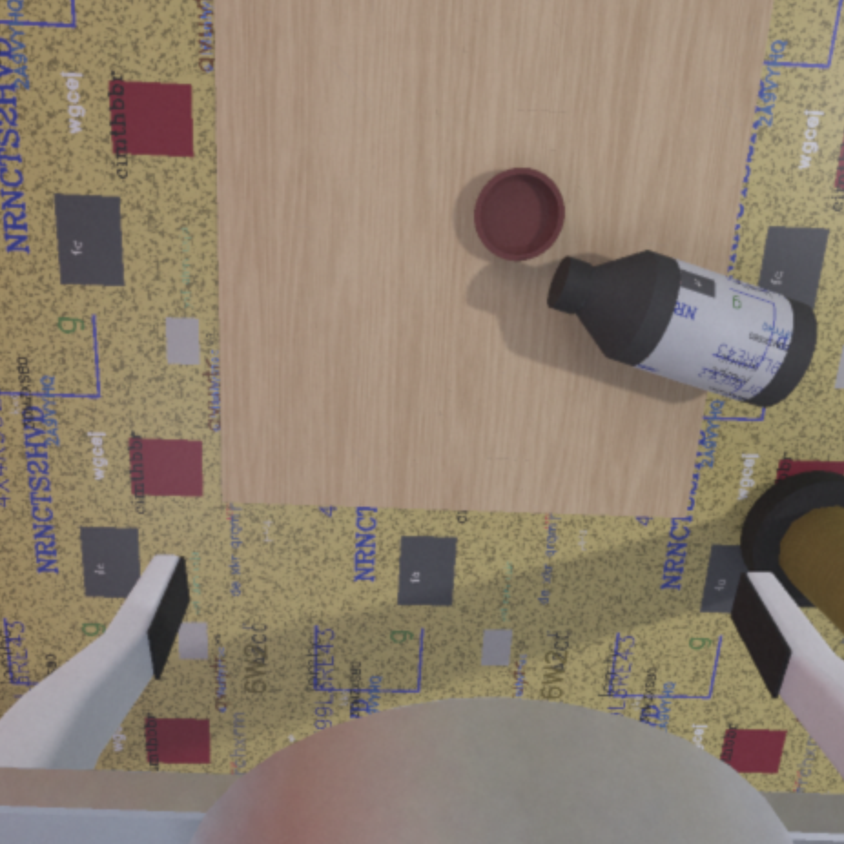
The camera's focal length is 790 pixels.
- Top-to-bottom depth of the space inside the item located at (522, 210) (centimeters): 0.9
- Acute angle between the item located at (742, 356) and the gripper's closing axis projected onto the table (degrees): 17
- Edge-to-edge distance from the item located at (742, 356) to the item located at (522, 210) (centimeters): 1.2
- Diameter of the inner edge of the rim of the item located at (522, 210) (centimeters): 4.5
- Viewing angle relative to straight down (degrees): 18
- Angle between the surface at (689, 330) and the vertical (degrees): 89
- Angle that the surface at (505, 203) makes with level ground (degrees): 0
